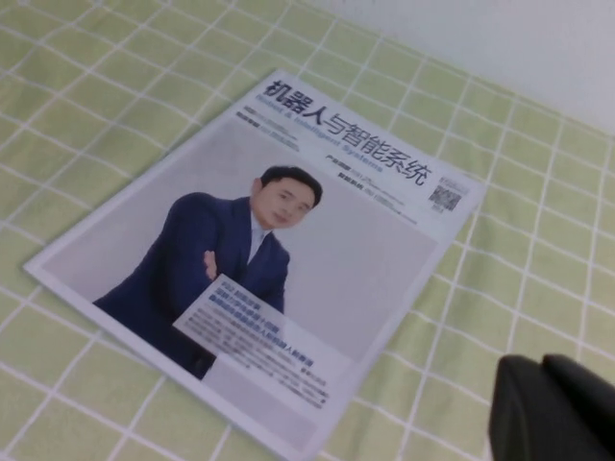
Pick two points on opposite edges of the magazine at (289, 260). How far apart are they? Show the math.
Actual size ≈ 21.4 cm
Opposite edges: (151, 168), (394, 330)
Size in the image = √((394 − 151)² + (330 − 168)²) = 292 px
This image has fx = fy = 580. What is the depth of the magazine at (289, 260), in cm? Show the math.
Depth = focal length × actual size / size in the image = 580 × 21.4 / 292 = 42.5 cm
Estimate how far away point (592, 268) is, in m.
0.462
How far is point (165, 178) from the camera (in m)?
0.435
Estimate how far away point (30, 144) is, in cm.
43.1
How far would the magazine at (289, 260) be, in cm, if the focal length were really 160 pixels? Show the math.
Depth = focal length × actual size / size in the image = 160 × 21.4 / 292 = 11.7 cm
